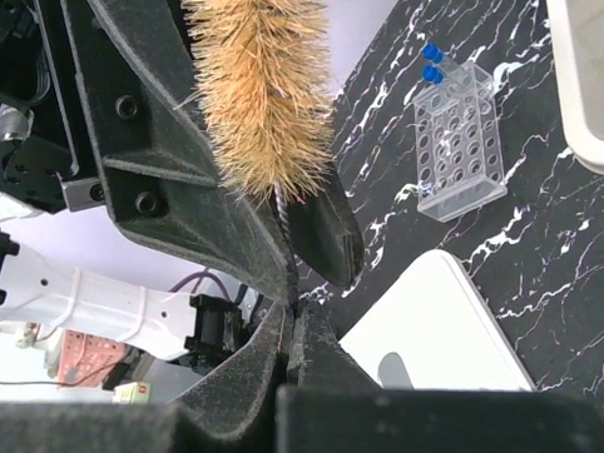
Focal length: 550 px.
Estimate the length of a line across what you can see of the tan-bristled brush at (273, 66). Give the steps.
Physical size ≈ 2.5 cm
Edge pixels: (197, 72), (327, 63)
Size in the image = √((327 - 197)² + (72 - 63)²) = 130 px
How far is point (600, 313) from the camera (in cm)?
37.7
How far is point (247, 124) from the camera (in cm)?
10.4
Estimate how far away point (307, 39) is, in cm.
10.2
